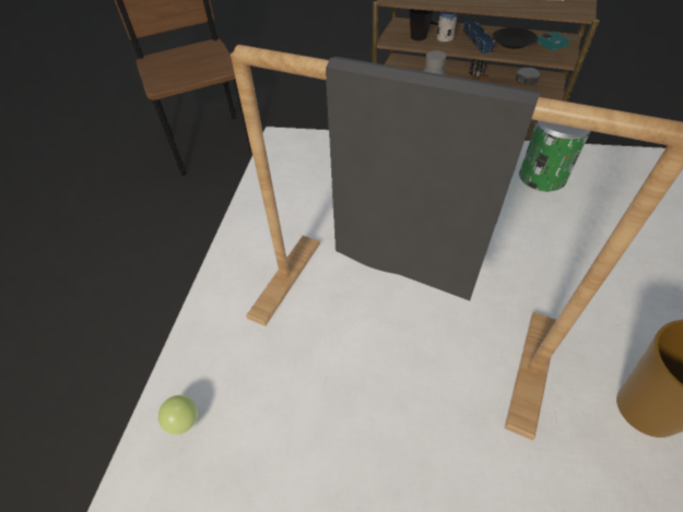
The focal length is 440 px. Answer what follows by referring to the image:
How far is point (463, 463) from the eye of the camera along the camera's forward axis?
47.2cm

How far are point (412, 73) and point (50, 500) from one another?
1.59 m

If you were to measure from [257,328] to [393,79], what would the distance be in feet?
1.22

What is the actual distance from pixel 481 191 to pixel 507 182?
22 mm

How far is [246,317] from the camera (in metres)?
0.59

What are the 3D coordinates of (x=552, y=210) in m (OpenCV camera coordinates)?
(0.328, -0.072, 0.709)

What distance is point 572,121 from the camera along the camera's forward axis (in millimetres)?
300

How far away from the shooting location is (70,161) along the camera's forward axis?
2.38 metres

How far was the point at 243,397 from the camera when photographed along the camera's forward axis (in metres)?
0.52

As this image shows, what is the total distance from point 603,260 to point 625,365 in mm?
244

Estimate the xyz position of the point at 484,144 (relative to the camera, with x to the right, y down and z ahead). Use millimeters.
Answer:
(106, -83, 335)

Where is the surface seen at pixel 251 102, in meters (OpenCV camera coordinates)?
(-0.085, -0.145, 0.412)

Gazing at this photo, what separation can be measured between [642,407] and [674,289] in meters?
0.23

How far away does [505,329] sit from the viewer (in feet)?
1.88

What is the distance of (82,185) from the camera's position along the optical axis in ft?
7.34

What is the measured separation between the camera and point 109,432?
141.3cm

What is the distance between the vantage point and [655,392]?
436mm

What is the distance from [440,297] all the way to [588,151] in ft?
1.41
